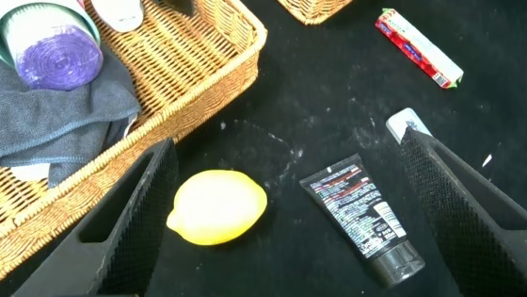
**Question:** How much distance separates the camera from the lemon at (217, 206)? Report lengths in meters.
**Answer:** 0.255 m

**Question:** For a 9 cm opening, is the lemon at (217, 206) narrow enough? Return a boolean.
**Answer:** true

